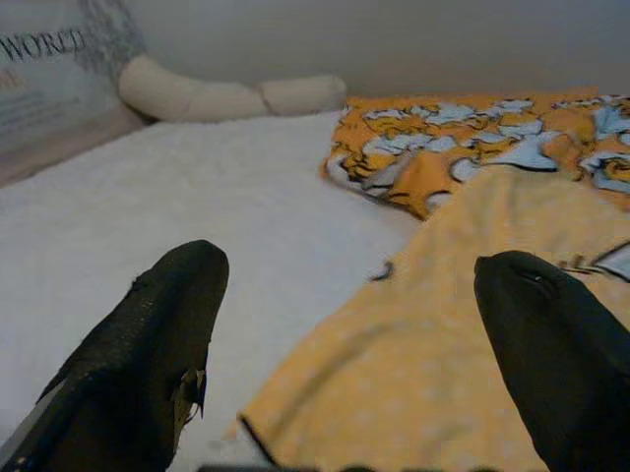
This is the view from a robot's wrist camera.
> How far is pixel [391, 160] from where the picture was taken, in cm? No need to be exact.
65
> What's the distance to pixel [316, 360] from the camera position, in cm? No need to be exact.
33
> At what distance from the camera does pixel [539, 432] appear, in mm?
76
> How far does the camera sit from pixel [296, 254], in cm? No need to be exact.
53
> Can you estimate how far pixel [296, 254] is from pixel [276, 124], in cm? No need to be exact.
71
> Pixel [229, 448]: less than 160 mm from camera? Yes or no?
No.
